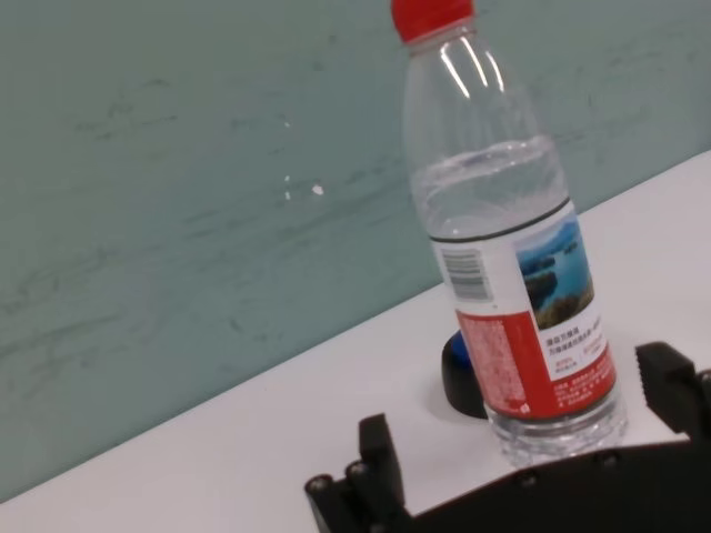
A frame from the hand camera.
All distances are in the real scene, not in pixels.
Q1. need distance the spot at x=203, y=264 to the spot at x=564, y=429
A1. Approx. 32.5 cm.

Q2. Which is nearest the camera out of the spot at x=523, y=162 and the spot at x=123, y=152?
A2. The spot at x=523, y=162.

Q3. Which one's further back, the spot at x=564, y=429 or the spot at x=190, y=338?
A3. The spot at x=190, y=338.

Q4. Please tell me the depth of the spot at x=664, y=242 as seen from the camera.
A4. Approx. 54.2 cm.

Q5. i need the depth for the spot at x=203, y=264
A5. Approx. 53.0 cm.

Q6. From this vantage point, how far off is the spot at x=171, y=368?
A6. Approx. 53.3 cm.

Q7. How far apart are the spot at x=523, y=162 and the spot at x=171, y=368 in real space, point to point?
A7. Approx. 36.1 cm.

